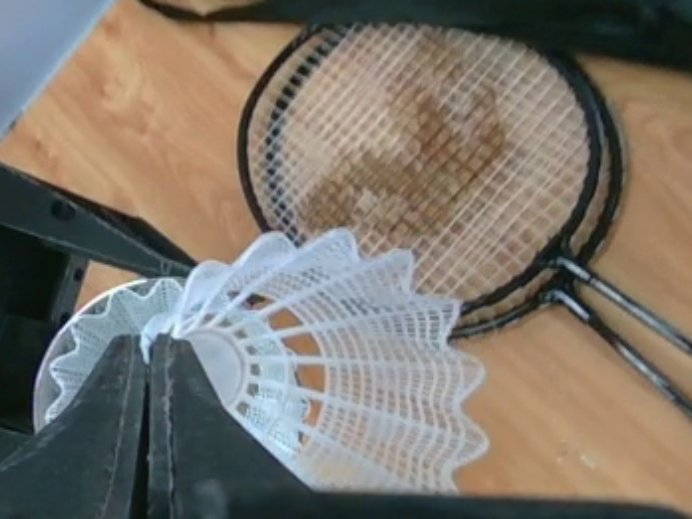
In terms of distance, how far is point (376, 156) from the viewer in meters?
0.571

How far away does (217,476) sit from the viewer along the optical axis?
0.274ft

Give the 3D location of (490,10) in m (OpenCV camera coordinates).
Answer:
(0.084, -0.151, 0.548)

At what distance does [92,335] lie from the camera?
20.5 centimetres

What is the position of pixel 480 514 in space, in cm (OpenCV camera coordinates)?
(0.5, 1.0, 3.6)

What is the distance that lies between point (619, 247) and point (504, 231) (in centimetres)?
6.0

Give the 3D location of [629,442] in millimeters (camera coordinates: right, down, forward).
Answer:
(140, 94, 480)

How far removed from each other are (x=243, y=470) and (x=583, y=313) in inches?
17.13

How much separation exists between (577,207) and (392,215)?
0.351 ft

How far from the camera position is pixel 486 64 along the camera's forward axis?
557 millimetres

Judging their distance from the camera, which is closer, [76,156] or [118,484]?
[118,484]

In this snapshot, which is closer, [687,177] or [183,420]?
[183,420]

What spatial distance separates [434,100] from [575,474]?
23.6 centimetres

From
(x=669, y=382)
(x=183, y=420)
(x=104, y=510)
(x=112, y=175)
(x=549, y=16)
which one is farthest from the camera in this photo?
(x=112, y=175)

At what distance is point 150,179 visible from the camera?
64.8 cm

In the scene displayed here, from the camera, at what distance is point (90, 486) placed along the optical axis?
78 millimetres

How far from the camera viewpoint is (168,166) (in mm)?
645

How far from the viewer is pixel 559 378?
0.501 metres

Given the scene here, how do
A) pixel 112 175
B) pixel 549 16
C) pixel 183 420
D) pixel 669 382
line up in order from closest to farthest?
pixel 183 420 < pixel 669 382 < pixel 549 16 < pixel 112 175

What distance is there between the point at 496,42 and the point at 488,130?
0.188 feet

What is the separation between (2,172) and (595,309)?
339 mm

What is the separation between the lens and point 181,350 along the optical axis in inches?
5.08
